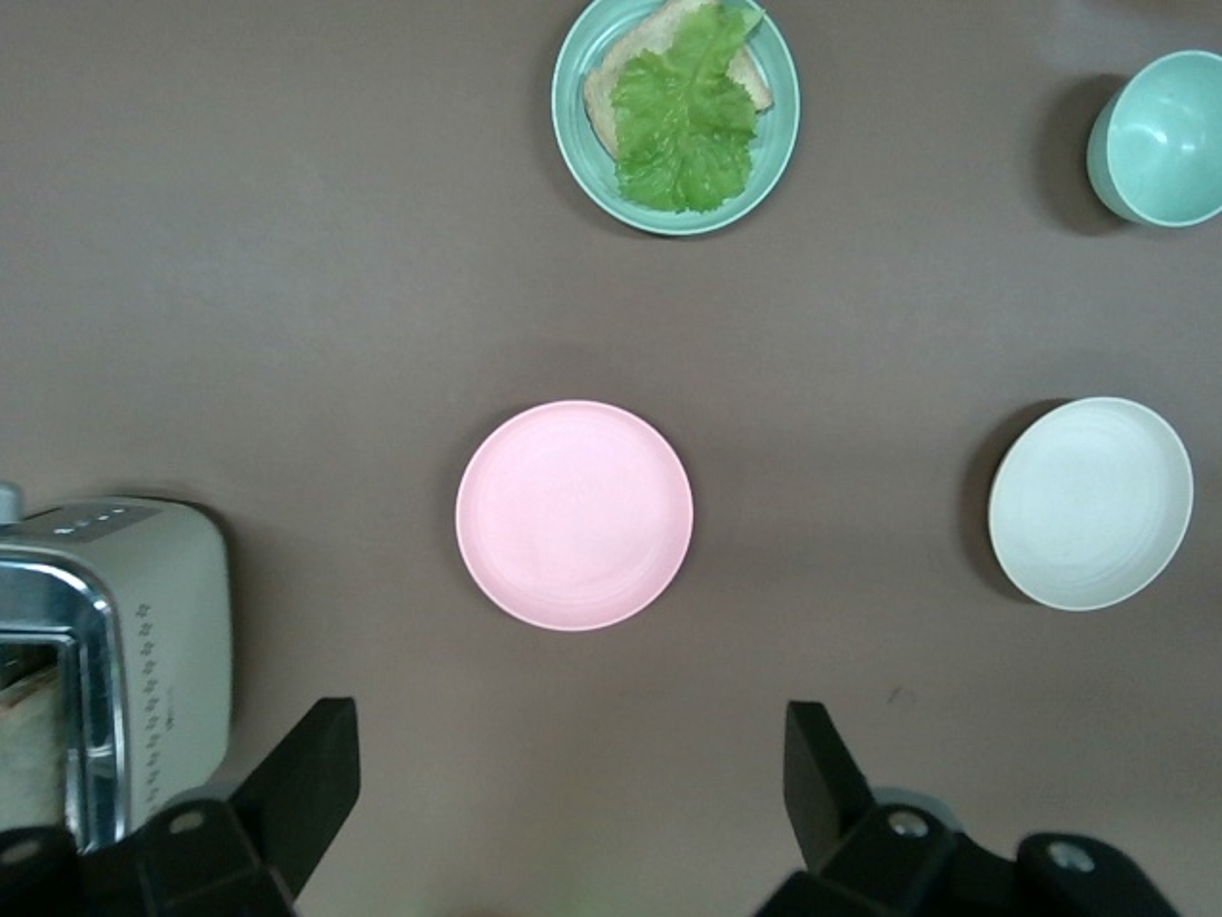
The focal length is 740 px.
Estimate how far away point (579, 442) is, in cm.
62.9
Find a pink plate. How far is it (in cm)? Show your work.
Position in the image: (573, 514)
Edges: (468, 569), (679, 463)
Apparent size = √((679 - 468)² + (569 - 463)²) = 236 px
True size ≈ 19.9 cm
Distance from the camera = focal length × true size / apparent size = 740 × 19.9 / 236 = 62.4 cm
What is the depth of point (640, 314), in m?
0.62
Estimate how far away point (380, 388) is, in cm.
61.0
